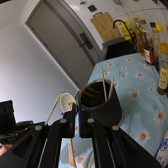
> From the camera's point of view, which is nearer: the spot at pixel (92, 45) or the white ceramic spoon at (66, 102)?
The white ceramic spoon at (66, 102).
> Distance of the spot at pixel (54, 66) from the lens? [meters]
Approx. 1.589 m.
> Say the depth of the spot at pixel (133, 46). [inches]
Approx. 23.8 in.
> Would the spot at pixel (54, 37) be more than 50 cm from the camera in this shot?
Yes.
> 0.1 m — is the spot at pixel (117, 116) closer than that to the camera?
No.
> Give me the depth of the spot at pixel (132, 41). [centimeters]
Approx. 66.6 cm.
